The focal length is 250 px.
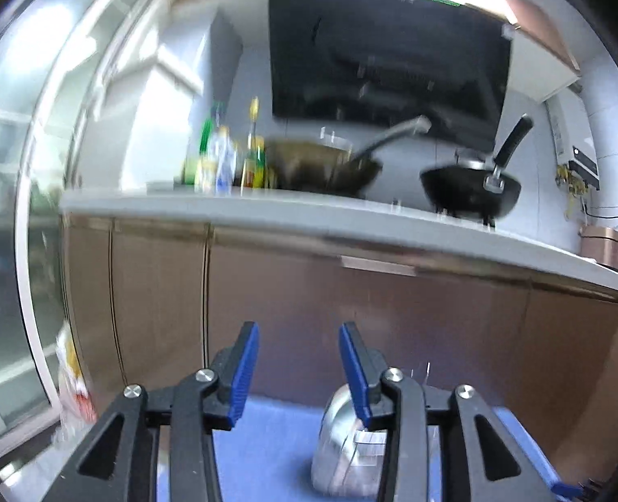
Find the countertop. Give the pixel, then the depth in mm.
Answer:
[261, 209], 347 mm

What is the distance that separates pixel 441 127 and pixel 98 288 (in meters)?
1.184

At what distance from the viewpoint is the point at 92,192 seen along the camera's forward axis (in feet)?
1.323

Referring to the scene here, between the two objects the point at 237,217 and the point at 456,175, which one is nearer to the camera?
the point at 237,217

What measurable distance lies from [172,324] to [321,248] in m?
0.302

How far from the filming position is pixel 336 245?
34.4cm

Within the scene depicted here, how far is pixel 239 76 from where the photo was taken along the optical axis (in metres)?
0.907

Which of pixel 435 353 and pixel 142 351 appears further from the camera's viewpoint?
pixel 142 351

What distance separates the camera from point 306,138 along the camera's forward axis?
1.697ft

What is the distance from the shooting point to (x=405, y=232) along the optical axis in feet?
1.060

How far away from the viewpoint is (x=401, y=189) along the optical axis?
2.848 feet

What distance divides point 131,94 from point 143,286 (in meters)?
0.459

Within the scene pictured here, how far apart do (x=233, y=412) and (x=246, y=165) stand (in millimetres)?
709

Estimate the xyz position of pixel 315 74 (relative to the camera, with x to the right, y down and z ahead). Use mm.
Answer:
(27, -621, 715)

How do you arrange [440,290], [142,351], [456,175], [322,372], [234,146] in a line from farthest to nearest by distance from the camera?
[234,146] → [456,175] → [142,351] → [322,372] → [440,290]

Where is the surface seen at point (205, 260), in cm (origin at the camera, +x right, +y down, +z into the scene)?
(-16.5, 1.5, 37.3)

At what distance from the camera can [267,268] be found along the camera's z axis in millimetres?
361

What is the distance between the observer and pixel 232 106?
0.921m
